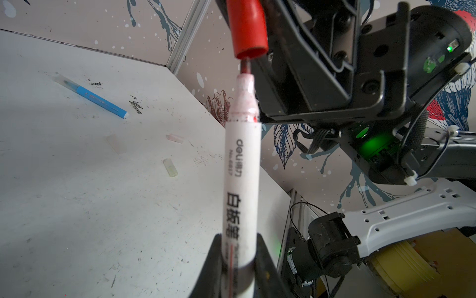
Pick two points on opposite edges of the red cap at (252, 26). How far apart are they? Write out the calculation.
Actual size ≈ 1.4 cm
Endpoints: (230, 30), (266, 25)
Size in pixels = sqrt((266 - 230)^2 + (30 - 25)^2) = 36 px
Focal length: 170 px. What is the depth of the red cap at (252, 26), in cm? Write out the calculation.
Depth = focal length * actual size / size in pixels = 170 * 1.4 / 36 = 6.6 cm
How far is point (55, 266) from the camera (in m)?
0.177
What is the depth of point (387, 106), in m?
0.097
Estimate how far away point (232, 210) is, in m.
0.065
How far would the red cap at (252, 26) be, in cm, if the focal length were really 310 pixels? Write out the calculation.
Depth = focal length * actual size / size in pixels = 310 * 1.4 / 36 = 12.1 cm
